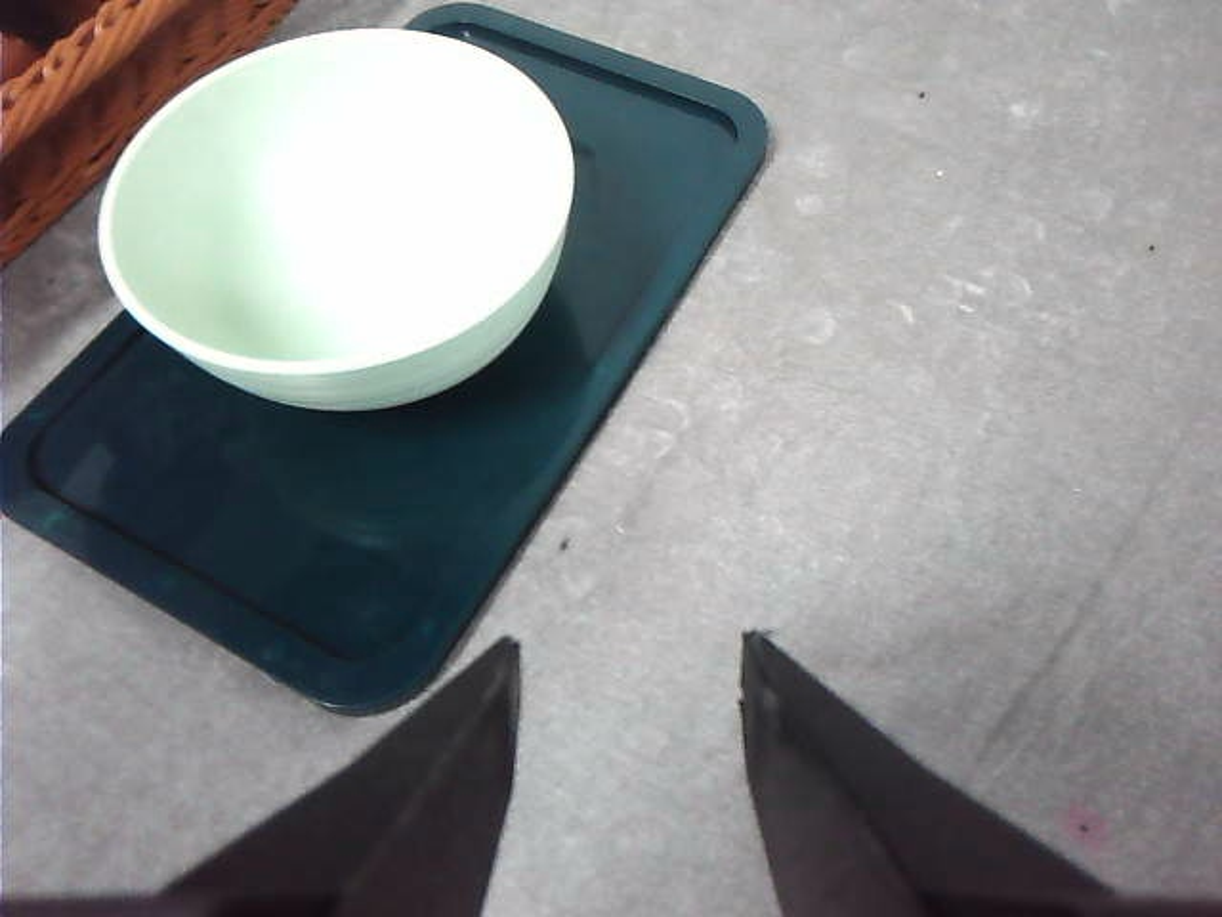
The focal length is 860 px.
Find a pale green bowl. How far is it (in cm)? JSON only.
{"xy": [335, 190], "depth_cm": 29.3}
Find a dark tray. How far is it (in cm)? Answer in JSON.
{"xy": [438, 553], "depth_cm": 25.5}
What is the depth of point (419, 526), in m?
0.259
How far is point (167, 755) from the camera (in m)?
0.232
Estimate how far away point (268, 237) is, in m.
0.283
